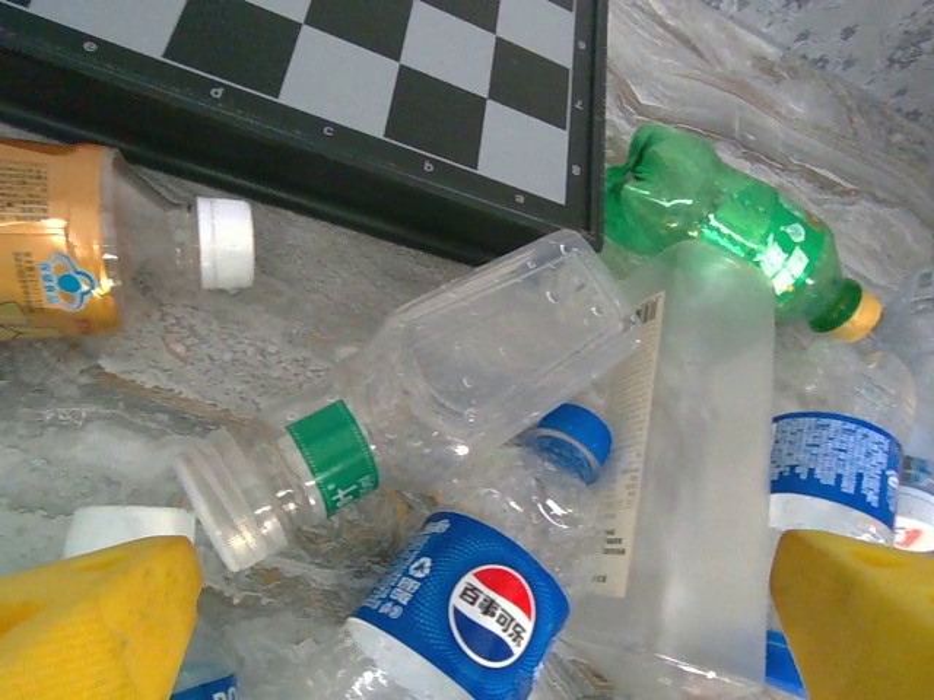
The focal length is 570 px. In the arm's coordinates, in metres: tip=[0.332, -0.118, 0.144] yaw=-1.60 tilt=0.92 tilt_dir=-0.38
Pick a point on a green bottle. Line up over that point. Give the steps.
Green bottle: at (673, 196)
Spot straight below the gripper: (337, 578)
Gap right in the picture ≈ 0.128 m
Gap up in the picture ≈ 0.165 m
Picture right, in the arm's axes = (cos(yaw), sin(yaw)) = (cos(-1.60), sin(-1.60)) = (-0.029, -1.000)
Picture up, in the arm's axes = (-sin(yaw), cos(yaw)) = (1.000, -0.029)
Move = gap right · picture right + gap up · picture up = 0.128 · (-0.029, -1.000) + 0.165 · (1.000, -0.029) = (0.161, -0.133) m
New position = tip + move = (0.332, -0.118) + (0.161, -0.133) = (0.493, -0.251) m
Length of the move = √(0.161² + (-0.133)²) = 0.209 m
Lined up already (within 0.02 m)? 0.209 ≥ 0.02, so no
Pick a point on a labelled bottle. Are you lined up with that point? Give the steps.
Labelled bottle: at (485, 353)
Spot straight below the gripper: (337, 578)
Gap right in the picture ≈ 0.031 m
Gap up in the picture ≈ 0.069 m
Picture right, in the arm's axes = (cos(yaw), sin(yaw)) = (cos(-1.60), sin(-1.60)) = (-0.029, -1.000)
Picture up, in the arm's axes = (-sin(yaw), cos(yaw)) = (1.000, -0.029)
Move = gap right · picture right + gap up · picture up = 0.031 · (-0.029, -1.000) + 0.069 · (1.000, -0.029) = (0.068, -0.033) m
New position = tip + move = (0.332, -0.118) + (0.068, -0.033) = (0.400, -0.151) m
Length of the move = √(0.068² + (-0.033)²) = 0.076 m
Lined up (within 0.02 m)? 0.076 ≥ 0.02, so no
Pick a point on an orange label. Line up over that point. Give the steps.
Orange label: at (56, 285)
Spot straight below the gripper: (337, 578)
Gap right in the picture ≈ -0.092 m
Gap up in the picture ≈ 0.073 m
Picture right, in the arm's axes = (cos(yaw), sin(yaw)) = (cos(-1.60), sin(-1.60)) = (-0.029, -1.000)
Picture up, in the arm's axes = (-sin(yaw), cos(yaw)) = (1.000, -0.029)
Move = gap right · picture right + gap up · picture up = -0.092 · (-0.029, -1.000) + 0.073 · (1.000, -0.029) = (0.076, 0.090) m
New position = tip + move = (0.332, -0.118) + (0.076, 0.090) = (0.408, -0.028) m
Length of the move = √(0.076² + 0.090²) = 0.118 m
Lined up already (within 0.02 m)? 0.118 ≥ 0.02, so no
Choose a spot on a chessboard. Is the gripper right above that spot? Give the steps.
Chessboard: at (458, 102)
Spot straight below the gripper: (337, 578)
Gap right in the picture ≈ 0.025 m
Gap up in the picture ≈ 0.186 m
Picture right, in the arm's axes = (cos(yaw), sin(yaw)) = (cos(-1.60), sin(-1.60)) = (-0.029, -1.000)
Picture up, in the arm's axes = (-sin(yaw), cos(yaw)) = (1.000, -0.029)
Move = gap right · picture right + gap up · picture up = 0.025 · (-0.029, -1.000) + 0.186 · (1.000, -0.029) = (0.185, -0.030) m
New position = tip + move = (0.332, -0.118) + (0.185, -0.030) = (0.517, -0.148) m
Length of the move = √(0.185² + (-0.030)²) = 0.187 m
Lined up (within 0.02 m)? 0.187 ≥ 0.02, so no
